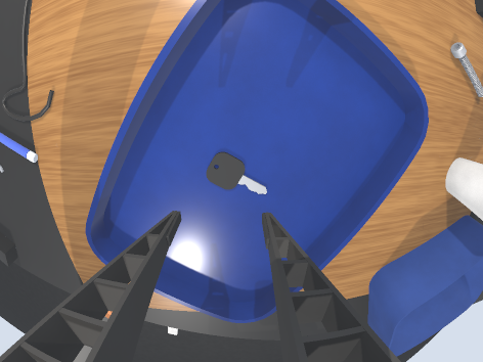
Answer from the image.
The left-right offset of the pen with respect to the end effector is twenty-five centimetres to the left.
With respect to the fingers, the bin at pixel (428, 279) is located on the right.
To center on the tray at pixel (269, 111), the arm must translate right.
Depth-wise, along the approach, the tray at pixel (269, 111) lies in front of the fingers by seven centimetres.
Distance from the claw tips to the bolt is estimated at twenty-nine centimetres.
